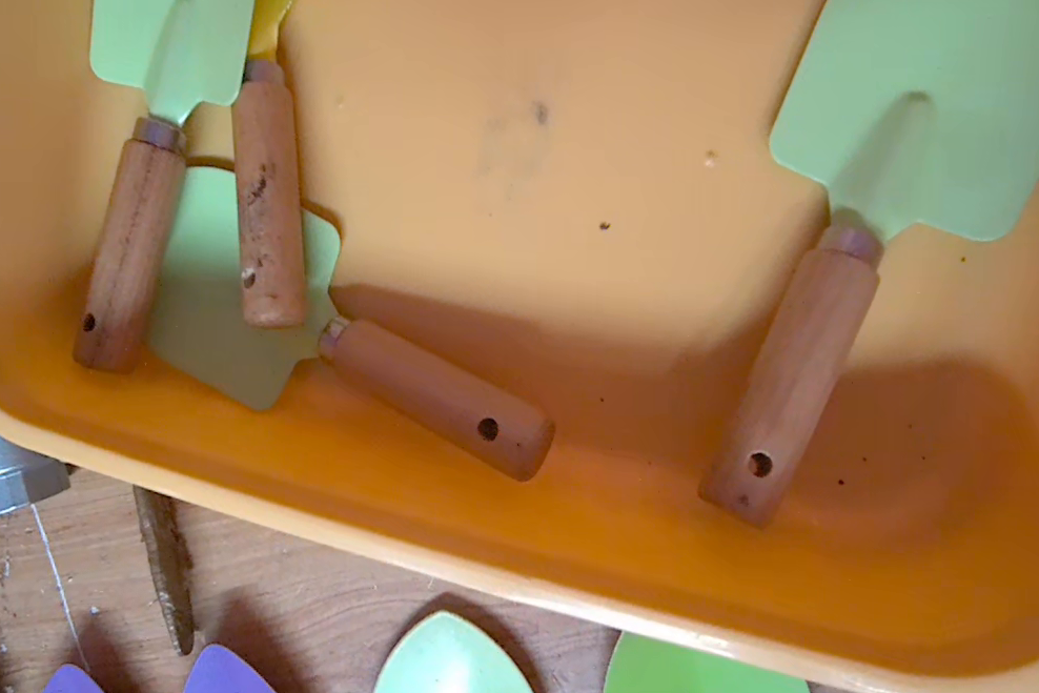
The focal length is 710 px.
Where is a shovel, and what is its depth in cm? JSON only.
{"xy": [950, 63], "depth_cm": 21.2}
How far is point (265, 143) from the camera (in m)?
0.25
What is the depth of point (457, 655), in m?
0.27
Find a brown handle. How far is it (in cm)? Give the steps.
Pixel: (431, 391)
Edge pixels: (329, 327), (544, 455)
Size in pixels = √((544 - 329)² + (455 - 327)²) = 250 px
Physical size ≈ 8.8 cm
Distance from the camera = focal length × physical size / size in pixels = 710 × 8.8 / 250 = 25.0 cm
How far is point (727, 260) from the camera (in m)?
0.23
